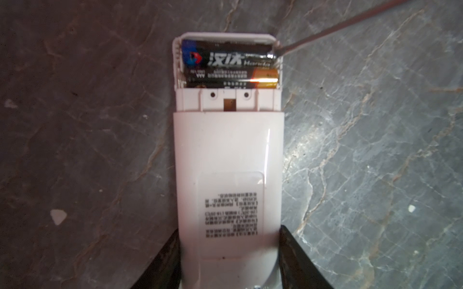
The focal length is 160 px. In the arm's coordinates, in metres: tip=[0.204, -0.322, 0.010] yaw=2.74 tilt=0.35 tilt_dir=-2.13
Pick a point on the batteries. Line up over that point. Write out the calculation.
Batteries: pixel (228, 67)
Going straight down, the gripper lands at: (228, 237)
Offset right in the image ≈ -0.001 m
Offset up in the image ≈ 0.084 m
Image right, in the arm's axes = (cos(yaw), sin(yaw)) = (cos(2.74), sin(2.74)) = (-0.920, 0.391)
Image up, in the arm's axes = (-sin(yaw), cos(yaw)) = (-0.391, -0.920)
Move = offset right × image right + offset up × image up = -0.001 × (-0.920, 0.391) + 0.084 × (-0.391, -0.920) = (-0.032, -0.078) m
Goal = tip + move = (0.204, -0.322) + (-0.032, -0.078) = (0.172, -0.400) m
Distance to move = √((-0.032)² + (-0.078)²) = 0.084 m
Lined up to begin with (within 0.02 m)? 0.084 ≥ 0.02, so no
